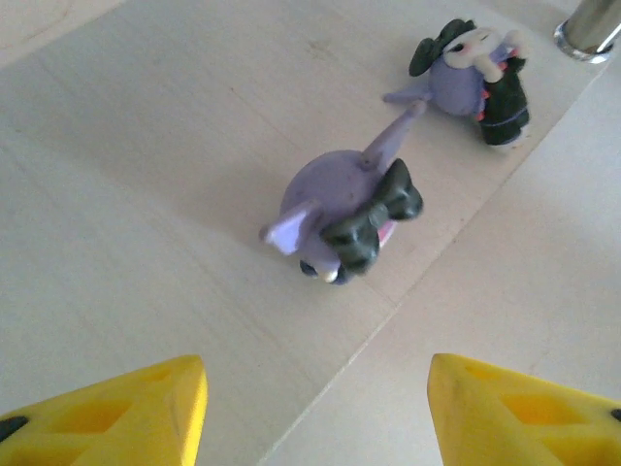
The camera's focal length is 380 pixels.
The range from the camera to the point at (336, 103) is 0.178 metres.
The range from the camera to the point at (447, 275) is 0.218 metres.
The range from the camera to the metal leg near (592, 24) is 0.188 metres.
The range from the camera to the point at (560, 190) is 0.245 metres.
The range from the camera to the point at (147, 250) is 0.145 metres.
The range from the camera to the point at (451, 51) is 0.154 metres.
